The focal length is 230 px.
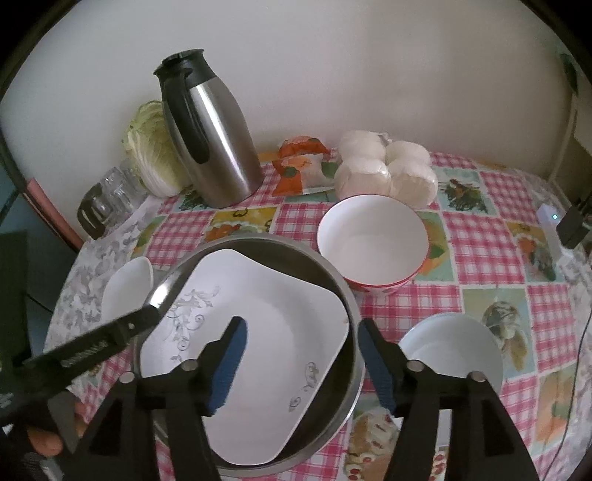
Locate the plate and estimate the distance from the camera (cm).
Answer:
[259,333], 20.4 cm

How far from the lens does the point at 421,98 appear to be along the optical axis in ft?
1.021

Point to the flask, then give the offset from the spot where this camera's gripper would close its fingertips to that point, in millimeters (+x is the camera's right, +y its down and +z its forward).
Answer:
[218,133], offset (-119, -220, 148)

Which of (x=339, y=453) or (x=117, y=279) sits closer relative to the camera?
(x=339, y=453)

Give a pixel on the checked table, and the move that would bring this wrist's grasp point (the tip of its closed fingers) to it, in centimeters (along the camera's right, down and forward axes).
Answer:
(491, 229), offset (28.9, -8.3, 12.2)

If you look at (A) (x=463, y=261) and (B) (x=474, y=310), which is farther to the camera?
(A) (x=463, y=261)

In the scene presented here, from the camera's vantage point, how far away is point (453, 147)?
37.0 centimetres

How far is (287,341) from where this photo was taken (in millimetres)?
193

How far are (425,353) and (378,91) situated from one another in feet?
1.436

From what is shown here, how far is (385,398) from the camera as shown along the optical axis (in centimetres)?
7.0

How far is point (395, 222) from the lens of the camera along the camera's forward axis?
234mm

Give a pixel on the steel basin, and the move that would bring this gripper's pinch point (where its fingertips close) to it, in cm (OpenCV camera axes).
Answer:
(343,296), offset (3.5, -0.7, 5.3)

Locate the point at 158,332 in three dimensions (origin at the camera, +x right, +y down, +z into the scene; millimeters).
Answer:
(-148, 74, 195)

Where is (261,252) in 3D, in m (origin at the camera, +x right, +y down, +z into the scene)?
(-0.040, -0.008, 0.234)

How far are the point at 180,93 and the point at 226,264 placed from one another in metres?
0.209

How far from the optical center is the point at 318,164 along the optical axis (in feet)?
1.117

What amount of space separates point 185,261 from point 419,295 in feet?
0.876

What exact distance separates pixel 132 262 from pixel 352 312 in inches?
11.58

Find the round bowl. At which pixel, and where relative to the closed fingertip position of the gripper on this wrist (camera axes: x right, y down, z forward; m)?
(454, 355), offset (0.140, 0.050, 0.030)

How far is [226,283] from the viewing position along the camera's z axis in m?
0.226

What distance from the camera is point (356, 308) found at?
17.5 cm

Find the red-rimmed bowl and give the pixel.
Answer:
[371, 244]

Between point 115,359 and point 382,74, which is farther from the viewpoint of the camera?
point 382,74
